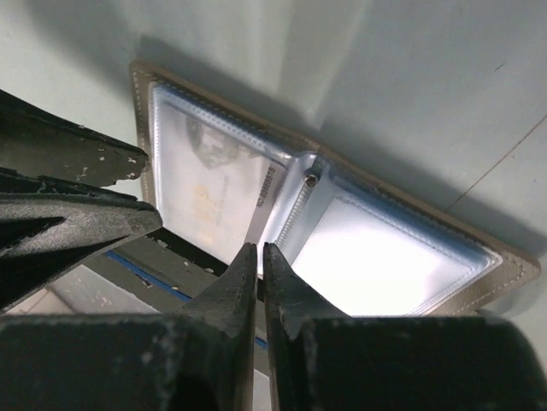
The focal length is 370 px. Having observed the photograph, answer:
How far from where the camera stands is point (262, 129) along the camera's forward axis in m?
0.133

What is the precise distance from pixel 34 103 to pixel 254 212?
141mm

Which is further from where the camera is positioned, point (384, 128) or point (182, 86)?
point (182, 86)

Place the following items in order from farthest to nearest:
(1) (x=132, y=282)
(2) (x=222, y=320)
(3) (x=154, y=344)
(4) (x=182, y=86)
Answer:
(1) (x=132, y=282) → (4) (x=182, y=86) → (2) (x=222, y=320) → (3) (x=154, y=344)

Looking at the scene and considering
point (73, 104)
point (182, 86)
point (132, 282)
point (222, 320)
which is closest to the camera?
point (222, 320)

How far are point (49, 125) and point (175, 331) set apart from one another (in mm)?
127

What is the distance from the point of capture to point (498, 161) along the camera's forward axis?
10.6 cm

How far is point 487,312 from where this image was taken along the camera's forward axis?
149 mm

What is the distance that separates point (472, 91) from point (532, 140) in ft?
0.069

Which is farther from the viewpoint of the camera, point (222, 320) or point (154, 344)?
point (222, 320)

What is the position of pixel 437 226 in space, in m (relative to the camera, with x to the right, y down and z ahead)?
(0.054, 0.007, 0.122)

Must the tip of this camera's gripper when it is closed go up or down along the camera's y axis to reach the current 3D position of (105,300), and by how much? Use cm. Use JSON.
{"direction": "down", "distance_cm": 8.5}

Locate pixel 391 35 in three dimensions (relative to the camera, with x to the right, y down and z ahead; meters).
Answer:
(0.030, -0.044, 0.096)

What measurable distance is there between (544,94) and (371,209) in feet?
0.179

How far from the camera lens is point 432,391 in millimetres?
31

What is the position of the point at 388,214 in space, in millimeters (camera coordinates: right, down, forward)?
(38, 3, 123)

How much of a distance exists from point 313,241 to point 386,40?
0.078 meters

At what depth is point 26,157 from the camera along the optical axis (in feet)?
0.442

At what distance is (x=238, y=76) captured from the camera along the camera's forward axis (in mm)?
126

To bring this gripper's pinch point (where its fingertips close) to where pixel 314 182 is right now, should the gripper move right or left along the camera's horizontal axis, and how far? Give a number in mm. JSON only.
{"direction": "right", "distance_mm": 20}

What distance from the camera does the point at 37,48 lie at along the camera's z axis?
0.537ft

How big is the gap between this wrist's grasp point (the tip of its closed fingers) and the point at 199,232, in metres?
0.053

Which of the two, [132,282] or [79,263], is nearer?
[79,263]

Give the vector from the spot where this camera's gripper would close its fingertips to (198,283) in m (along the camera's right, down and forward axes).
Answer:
(-0.047, 0.037, 0.105)

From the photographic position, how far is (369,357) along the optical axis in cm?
3.2

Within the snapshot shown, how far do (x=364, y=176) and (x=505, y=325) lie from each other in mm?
95

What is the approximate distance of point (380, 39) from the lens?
0.098 m
